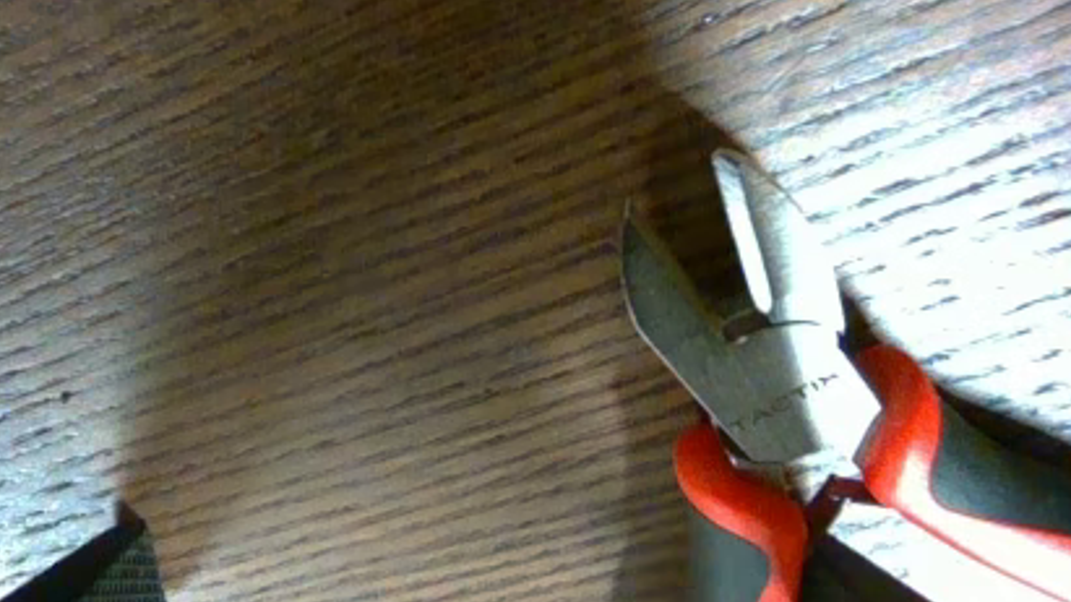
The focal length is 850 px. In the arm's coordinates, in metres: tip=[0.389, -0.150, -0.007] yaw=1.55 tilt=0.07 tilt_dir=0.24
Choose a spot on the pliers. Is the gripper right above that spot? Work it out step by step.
Pliers: at (837, 423)
Going straight down, the gripper lands at: (459, 551)
Error right in the picture ≈ 0.034 m
Error up in the picture ≈ 0.027 m
Picture right, in the arm's axes = (cos(yaw), sin(yaw)) = (cos(1.55), sin(1.55)) = (0.021, 1.000)
Picture up, in the arm's axes = (-sin(yaw), cos(yaw)) = (-1.000, 0.021)
Move = error right × picture right + error up × picture up = 0.034 × (0.021, 1.000) + 0.027 × (-1.000, 0.021) = (-0.026, 0.035) m
New position = tip + move = (0.389, -0.150) + (-0.026, 0.035) = (0.363, -0.115) m
Length of the move = √((-0.026)² + 0.035²) = 0.044 m
Lined up (within 0.02 m)? 0.044 ≥ 0.02, so no
